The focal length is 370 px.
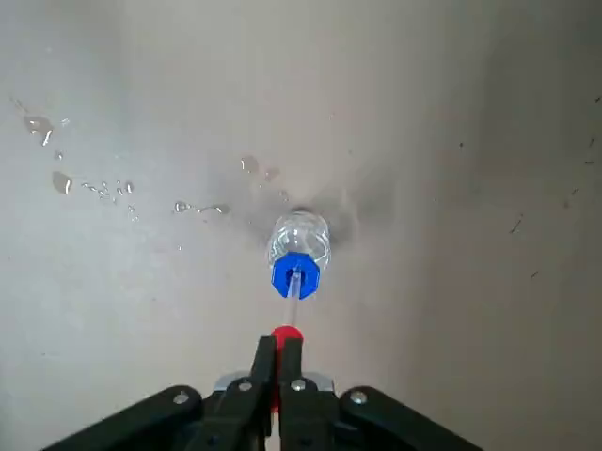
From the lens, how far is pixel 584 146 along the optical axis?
0.332 metres

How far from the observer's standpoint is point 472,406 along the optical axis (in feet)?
1.355

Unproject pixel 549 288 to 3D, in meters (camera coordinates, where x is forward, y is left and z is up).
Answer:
(0.370, -0.254, -0.064)

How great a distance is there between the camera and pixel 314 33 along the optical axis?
318 mm

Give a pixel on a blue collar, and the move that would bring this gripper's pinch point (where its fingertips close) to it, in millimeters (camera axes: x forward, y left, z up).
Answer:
(293, 276), offset (111, -2, 18)

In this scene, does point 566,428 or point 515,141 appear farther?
point 566,428

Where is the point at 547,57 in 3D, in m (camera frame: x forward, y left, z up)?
(0.314, -0.213, 0.147)

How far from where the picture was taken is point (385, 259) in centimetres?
37.1

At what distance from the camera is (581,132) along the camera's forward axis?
0.328 m

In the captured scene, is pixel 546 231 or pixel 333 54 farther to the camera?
pixel 546 231

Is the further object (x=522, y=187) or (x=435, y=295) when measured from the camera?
(x=435, y=295)

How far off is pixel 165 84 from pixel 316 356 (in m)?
0.320

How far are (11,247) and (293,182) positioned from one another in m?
0.314

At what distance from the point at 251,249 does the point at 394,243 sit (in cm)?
14.5

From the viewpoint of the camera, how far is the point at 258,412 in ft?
0.343

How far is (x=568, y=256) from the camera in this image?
0.360m

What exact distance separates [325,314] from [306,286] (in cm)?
13.6

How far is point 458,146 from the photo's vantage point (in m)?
0.337
